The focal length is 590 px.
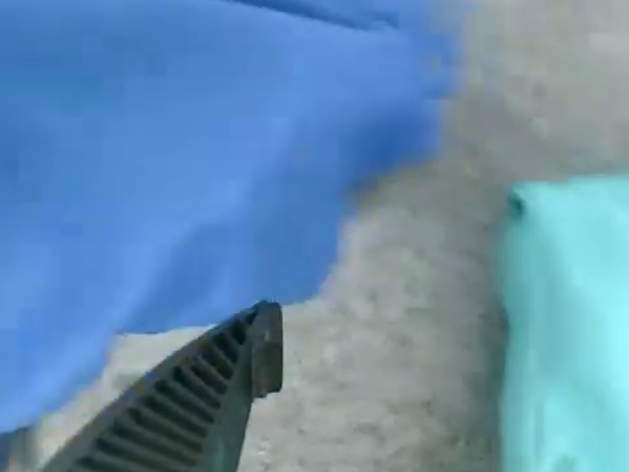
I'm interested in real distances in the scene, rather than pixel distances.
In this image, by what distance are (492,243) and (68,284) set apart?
13.1 cm

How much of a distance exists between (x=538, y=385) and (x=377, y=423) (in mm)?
57

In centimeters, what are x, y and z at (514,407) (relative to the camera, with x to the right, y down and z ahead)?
(5.7, 4.9, 17.1)

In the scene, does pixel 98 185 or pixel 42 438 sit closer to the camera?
pixel 98 185

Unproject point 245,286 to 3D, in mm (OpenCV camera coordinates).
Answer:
(-20, 15, 176)

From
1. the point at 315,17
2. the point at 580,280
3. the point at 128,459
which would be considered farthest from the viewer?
the point at 315,17

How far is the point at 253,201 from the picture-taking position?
0.585 feet

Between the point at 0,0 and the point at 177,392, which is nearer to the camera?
the point at 177,392

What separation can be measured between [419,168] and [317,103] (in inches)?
1.51

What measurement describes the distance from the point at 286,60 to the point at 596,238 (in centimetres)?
10.2

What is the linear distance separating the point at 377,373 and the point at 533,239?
0.070 metres

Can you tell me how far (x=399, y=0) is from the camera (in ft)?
0.591

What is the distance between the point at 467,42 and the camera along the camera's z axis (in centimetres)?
18.4

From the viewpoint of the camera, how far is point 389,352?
0.197 meters

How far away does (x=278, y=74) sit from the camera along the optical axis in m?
0.179

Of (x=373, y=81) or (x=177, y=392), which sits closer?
(x=177, y=392)

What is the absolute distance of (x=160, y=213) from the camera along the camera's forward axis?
0.556 feet

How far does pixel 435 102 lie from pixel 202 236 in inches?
3.26

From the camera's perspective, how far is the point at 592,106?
0.190m

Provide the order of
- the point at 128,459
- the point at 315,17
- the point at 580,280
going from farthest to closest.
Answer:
the point at 315,17 → the point at 580,280 → the point at 128,459

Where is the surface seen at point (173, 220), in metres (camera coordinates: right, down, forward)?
(-0.040, -0.005, 0.169)

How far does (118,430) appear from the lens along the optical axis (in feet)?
0.300

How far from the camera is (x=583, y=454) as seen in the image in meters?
0.173
